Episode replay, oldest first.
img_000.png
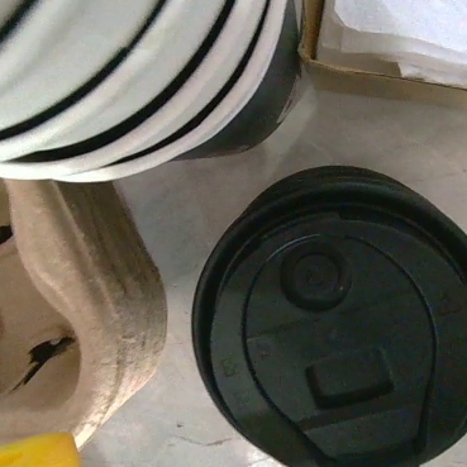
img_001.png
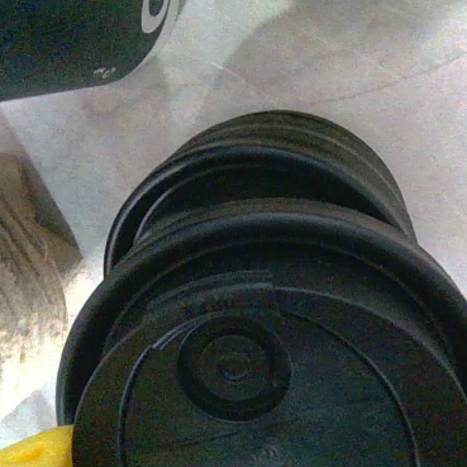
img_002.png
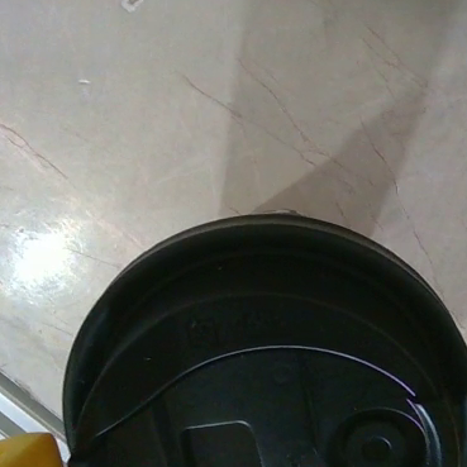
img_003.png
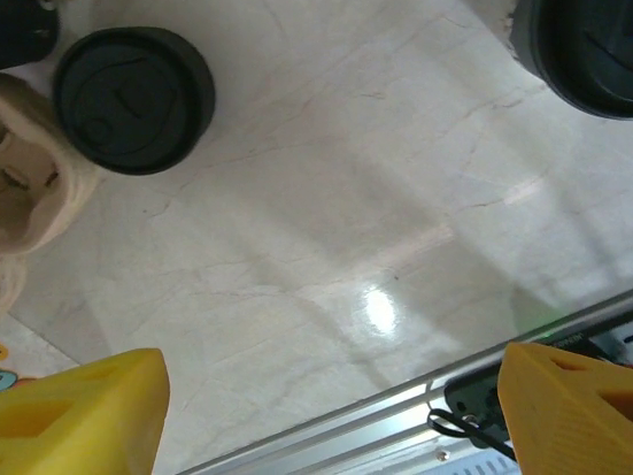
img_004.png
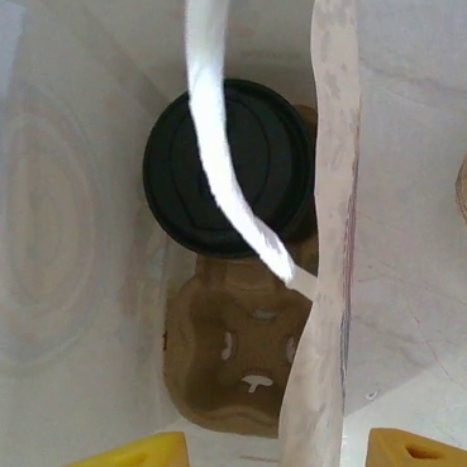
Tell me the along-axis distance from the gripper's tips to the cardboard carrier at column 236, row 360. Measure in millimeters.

209

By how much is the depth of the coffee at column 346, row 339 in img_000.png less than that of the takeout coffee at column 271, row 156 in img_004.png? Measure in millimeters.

102

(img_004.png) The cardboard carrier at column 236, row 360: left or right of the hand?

left

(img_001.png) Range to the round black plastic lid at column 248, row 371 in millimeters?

80

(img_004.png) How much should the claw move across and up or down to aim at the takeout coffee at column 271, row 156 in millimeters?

left: 0 / up: 18

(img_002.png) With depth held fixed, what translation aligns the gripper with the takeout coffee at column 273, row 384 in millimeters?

left: 0 / up: 16

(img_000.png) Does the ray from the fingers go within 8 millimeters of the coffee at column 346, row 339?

No

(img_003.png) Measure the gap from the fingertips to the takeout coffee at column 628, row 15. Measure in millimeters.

179

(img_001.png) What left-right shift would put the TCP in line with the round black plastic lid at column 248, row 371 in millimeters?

left: 4

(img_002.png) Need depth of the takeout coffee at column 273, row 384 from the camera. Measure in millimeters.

88

